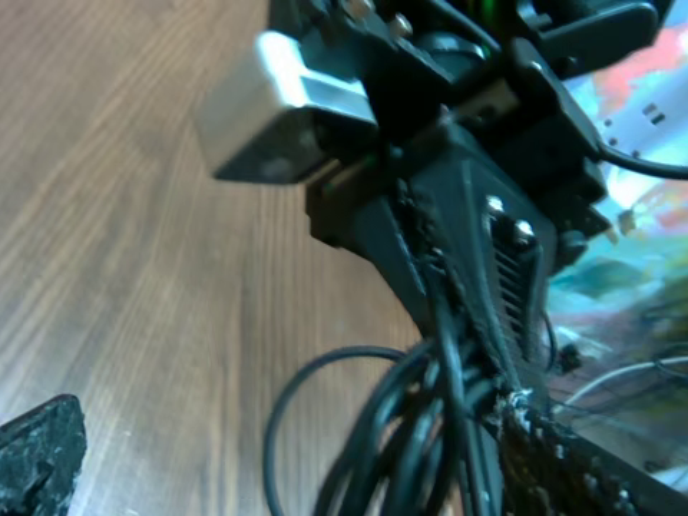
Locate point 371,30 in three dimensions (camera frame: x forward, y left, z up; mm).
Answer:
(130, -7, 63)

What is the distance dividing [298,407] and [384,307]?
0.14 metres

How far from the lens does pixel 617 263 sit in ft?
4.21

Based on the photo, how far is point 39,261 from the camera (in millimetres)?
291

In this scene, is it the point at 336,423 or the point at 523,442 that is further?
the point at 336,423

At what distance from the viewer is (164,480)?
258 mm

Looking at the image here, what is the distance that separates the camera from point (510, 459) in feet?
0.31

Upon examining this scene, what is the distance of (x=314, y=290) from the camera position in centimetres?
40.9

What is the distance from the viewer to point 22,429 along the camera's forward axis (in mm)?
70

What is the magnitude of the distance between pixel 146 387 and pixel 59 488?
0.714 feet

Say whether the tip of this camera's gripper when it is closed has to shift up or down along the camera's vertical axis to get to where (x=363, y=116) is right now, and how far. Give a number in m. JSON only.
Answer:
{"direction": "up", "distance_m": 0.075}

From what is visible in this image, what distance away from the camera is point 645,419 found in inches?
58.23

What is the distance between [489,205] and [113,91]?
404mm

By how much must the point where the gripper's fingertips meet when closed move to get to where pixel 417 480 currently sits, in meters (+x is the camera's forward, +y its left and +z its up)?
(0.025, -0.029, -0.022)

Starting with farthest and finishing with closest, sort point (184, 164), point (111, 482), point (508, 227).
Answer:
point (184, 164), point (111, 482), point (508, 227)

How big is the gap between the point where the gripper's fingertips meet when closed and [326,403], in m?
0.26

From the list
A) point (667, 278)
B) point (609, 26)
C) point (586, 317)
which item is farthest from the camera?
point (586, 317)

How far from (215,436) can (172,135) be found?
0.28m

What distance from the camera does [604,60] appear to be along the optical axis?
0.21 metres

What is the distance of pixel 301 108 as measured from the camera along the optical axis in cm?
12.0

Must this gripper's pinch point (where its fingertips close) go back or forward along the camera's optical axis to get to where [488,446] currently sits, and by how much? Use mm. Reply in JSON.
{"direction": "forward", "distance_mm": 30}

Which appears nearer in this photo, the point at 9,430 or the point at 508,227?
the point at 9,430

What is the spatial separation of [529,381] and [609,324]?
1.50m

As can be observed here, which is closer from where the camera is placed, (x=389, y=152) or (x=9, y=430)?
(x=9, y=430)

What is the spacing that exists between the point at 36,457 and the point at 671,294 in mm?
1562

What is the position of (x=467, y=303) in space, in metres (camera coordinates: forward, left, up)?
(0.142, -0.036, -0.013)

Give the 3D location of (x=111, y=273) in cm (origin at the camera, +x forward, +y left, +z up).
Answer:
(31.5, 16.5, -1.1)
